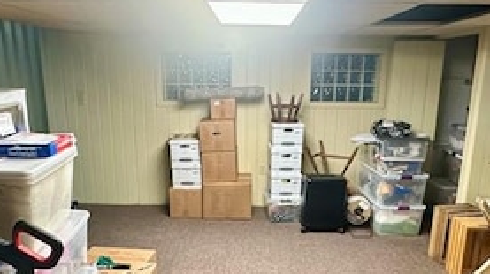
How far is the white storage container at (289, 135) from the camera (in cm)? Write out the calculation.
Edges: (270, 134), (304, 134)
Physical size ≈ 36.0 cm
Size in the image = 304 - 270 = 34 px
Focal length ≈ 440 px
Distance = focal length · physical size / size in the image = 440 · 36.0 / 34 = 465.9 cm
